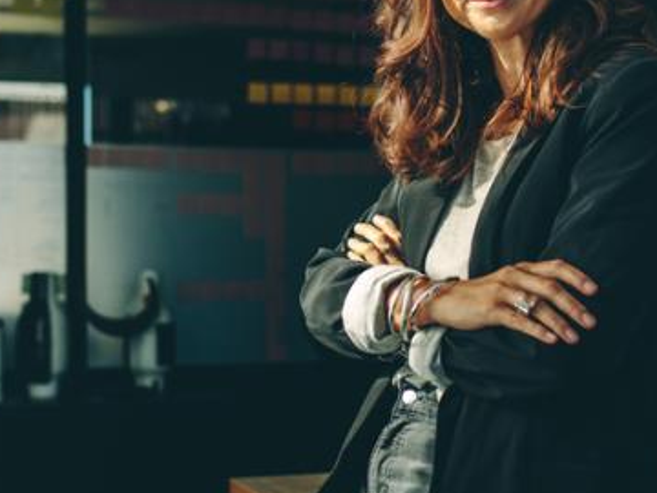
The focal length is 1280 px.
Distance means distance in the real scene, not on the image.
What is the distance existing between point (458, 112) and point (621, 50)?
24 centimetres

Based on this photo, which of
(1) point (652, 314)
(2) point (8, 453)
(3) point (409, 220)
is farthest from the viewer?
(2) point (8, 453)

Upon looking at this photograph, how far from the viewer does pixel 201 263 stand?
4612 millimetres

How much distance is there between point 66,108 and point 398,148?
3136 millimetres

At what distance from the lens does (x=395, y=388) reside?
145 centimetres

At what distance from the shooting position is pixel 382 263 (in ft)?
5.08

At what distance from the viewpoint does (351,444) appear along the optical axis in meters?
1.44

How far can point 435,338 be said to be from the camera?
1.33m

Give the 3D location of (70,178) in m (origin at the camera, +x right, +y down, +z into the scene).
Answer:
(-0.90, -0.24, 4.48)

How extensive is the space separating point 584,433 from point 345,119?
3.68 metres

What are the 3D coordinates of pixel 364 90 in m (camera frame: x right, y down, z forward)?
(0.13, -0.58, 4.79)

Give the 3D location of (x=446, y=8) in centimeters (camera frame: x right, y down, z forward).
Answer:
(14, -29, 154)

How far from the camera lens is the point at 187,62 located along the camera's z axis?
4.62m

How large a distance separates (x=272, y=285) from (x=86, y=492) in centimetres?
100

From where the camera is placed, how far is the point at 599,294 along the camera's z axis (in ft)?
4.02

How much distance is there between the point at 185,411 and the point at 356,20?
1.60 metres

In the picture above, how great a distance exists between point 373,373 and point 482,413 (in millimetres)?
3291

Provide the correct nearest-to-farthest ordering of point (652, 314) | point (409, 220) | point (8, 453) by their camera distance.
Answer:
point (652, 314) < point (409, 220) < point (8, 453)

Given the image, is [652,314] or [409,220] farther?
[409,220]

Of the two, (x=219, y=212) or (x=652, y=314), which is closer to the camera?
(x=652, y=314)

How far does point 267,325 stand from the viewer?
4674 millimetres

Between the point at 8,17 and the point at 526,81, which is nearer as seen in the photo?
the point at 526,81

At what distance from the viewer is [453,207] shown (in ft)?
4.88
